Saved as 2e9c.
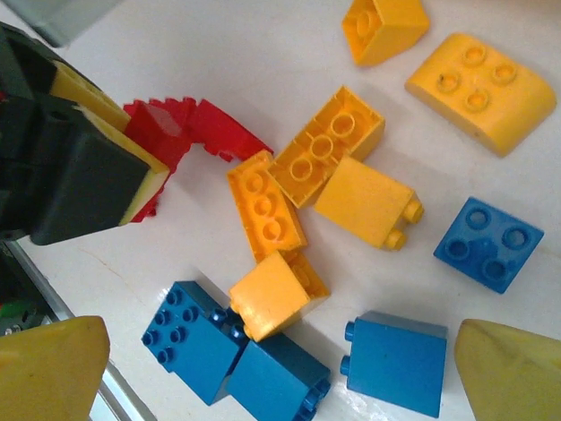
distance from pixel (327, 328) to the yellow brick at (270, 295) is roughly 0.042 metres
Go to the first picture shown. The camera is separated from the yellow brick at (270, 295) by 0.181 metres.
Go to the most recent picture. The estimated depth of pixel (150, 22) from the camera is 0.302 metres.
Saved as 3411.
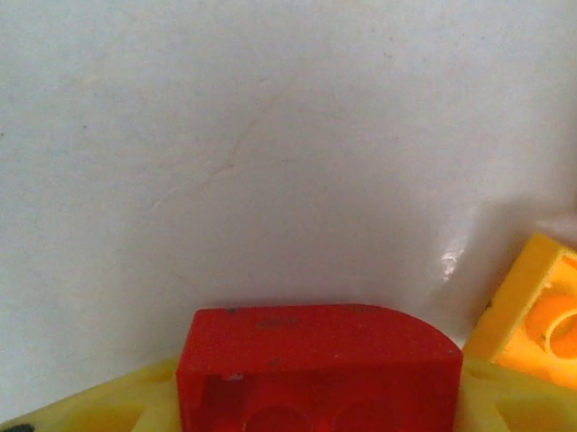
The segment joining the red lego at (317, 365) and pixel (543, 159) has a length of 0.063 metres.
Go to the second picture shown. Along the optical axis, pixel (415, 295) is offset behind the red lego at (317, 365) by 0.027 metres.
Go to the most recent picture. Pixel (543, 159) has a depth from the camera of 0.086 metres.
